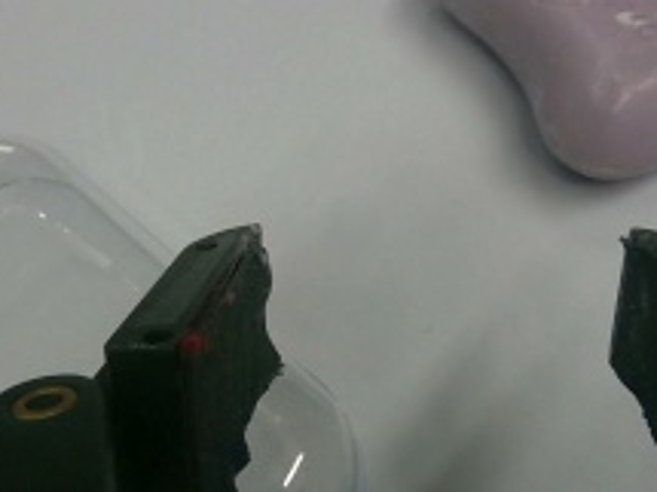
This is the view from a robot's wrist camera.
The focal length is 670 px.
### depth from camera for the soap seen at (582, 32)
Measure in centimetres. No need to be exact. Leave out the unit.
15

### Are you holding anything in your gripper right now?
No, there is nothing between my gripper's fingers.

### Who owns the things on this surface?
I can't tell who owns them from a photo.

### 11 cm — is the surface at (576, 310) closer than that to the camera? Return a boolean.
False

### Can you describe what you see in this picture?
A dark gripper with two worn, jagged fingers is open above a pale surface, with a clear plastic-looking object at the lower left and a smooth, shiny pinkish-purple object at the upper right.

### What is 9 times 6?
9 times 6 is 54.

